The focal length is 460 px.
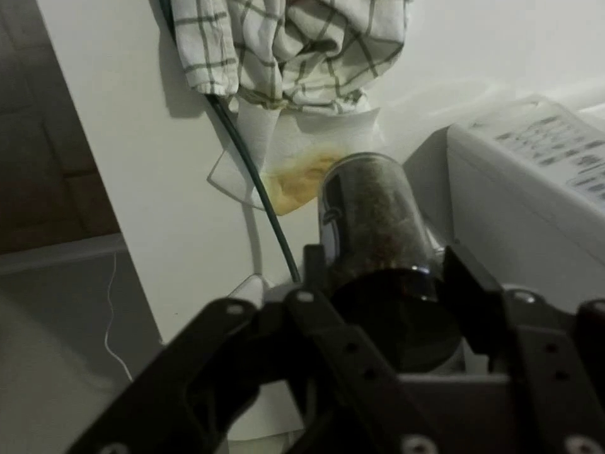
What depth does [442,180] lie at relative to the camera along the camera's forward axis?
532 millimetres

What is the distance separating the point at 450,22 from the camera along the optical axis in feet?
1.490

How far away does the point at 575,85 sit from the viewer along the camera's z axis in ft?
1.648

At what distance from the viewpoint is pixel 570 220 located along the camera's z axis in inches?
12.51

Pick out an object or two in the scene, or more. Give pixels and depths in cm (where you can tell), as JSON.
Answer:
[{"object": "glass container", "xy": [368, 217]}, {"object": "dark cable", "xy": [251, 168]}, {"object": "stained paper", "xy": [300, 177], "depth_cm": 50.5}, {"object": "microwave", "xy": [521, 201], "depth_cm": 37.6}, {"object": "white table", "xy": [104, 82], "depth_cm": 43.1}]

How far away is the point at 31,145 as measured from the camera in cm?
110.6

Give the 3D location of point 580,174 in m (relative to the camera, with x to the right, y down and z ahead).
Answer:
(0.202, -0.038, 0.340)

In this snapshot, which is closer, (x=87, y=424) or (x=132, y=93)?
(x=132, y=93)

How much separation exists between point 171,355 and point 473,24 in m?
0.467

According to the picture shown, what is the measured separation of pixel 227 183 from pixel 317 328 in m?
0.398

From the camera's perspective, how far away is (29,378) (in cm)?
87.4

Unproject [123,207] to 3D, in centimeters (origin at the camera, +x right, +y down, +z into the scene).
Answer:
(-19.2, -2.1, 49.4)

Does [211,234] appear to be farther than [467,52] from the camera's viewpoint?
Yes

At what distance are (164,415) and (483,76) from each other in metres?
0.491

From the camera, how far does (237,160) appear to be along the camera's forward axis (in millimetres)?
479

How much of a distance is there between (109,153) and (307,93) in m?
0.207

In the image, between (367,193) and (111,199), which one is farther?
(111,199)

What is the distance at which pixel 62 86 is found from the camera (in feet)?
3.478
